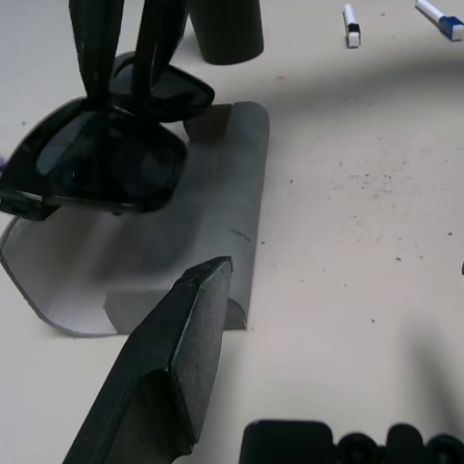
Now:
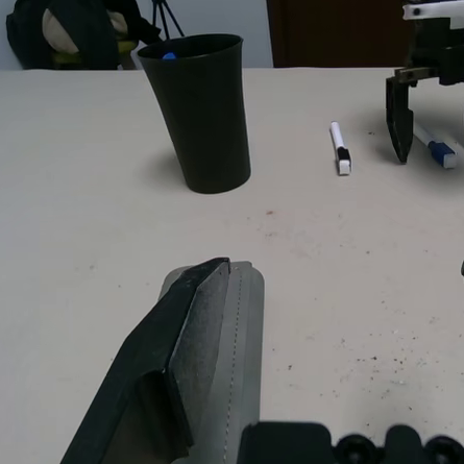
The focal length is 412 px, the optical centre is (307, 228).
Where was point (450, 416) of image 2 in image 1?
[429, 212]
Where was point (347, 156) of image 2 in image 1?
[357, 30]
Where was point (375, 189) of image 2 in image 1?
[382, 58]
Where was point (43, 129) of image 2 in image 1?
[62, 19]
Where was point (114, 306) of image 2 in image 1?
hidden
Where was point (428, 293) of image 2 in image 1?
[421, 133]
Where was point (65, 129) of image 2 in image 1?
hidden
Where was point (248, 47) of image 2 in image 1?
out of view
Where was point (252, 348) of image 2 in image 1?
[259, 159]
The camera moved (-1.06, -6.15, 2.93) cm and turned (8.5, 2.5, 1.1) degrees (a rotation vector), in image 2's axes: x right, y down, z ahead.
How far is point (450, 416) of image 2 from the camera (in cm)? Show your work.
Same point in image 1: (429, 212)
Lens distortion: small
Corrected for the turn = (429, 212) rotated by (-8.5, -2.5, -1.1) degrees = (410, 271)
Disparity in y = 271 - 416 = -145 px
Pixels from centre = 271 - 228 = 43 px
Depth = (focal length · move down - pixels from centre · move ahead) / disparity = (412 · (-6.15) - 43 · 2.93) / (-145) = (-2533.8 - 125.99) / (-145) = -2659.79 / (-145) = 18.3 cm
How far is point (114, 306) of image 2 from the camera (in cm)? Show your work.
Same point in image 1: hidden, so can't triangulate
Depth by eye ≈ 25.5 cm
